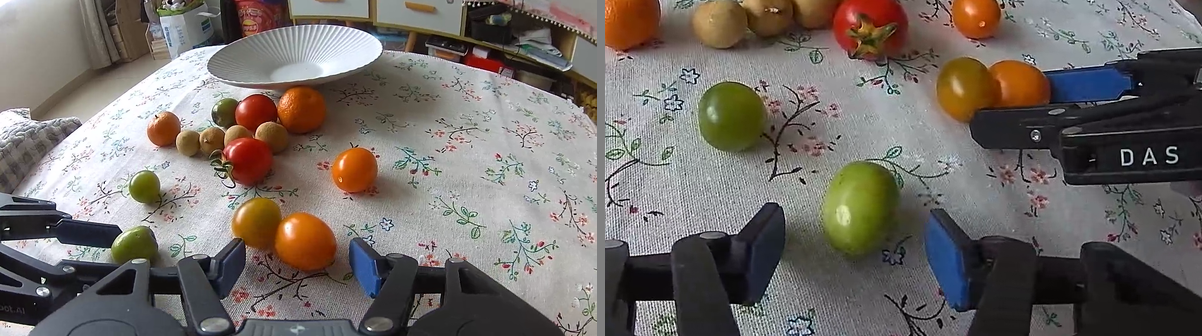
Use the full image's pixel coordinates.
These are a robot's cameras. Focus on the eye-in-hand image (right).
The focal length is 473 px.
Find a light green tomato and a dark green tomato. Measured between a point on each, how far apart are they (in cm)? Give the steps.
Light green tomato: at (860, 208), depth ≈ 15.0 cm
Dark green tomato: at (731, 116), depth ≈ 17.1 cm
Difference in the image plane ≈ 5.6 cm
Depth difference = 17.1 - 15.0 = 2.1 cm
Straight-line distance = √(difference in the image plane² + depth difference²) = √(5.6² + 2.1²) = 6.0 cm
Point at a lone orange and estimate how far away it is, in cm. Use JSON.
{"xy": [623, 12], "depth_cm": 19.0}
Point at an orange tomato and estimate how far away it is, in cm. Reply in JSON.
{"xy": [1020, 83], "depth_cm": 22.0}
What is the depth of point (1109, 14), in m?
0.353
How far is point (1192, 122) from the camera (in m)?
0.119
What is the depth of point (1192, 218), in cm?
21.1
